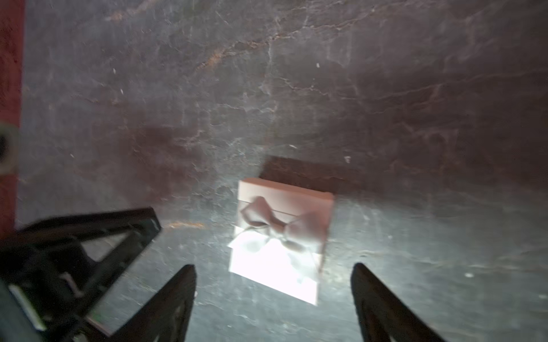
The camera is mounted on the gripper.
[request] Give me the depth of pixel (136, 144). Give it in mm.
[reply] Depth: 244 millimeters.
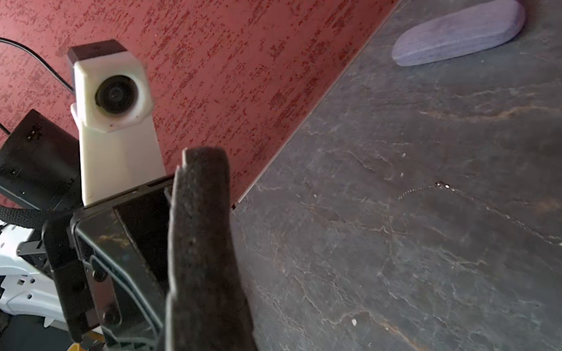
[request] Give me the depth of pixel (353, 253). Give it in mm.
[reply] Depth: 482 millimeters.
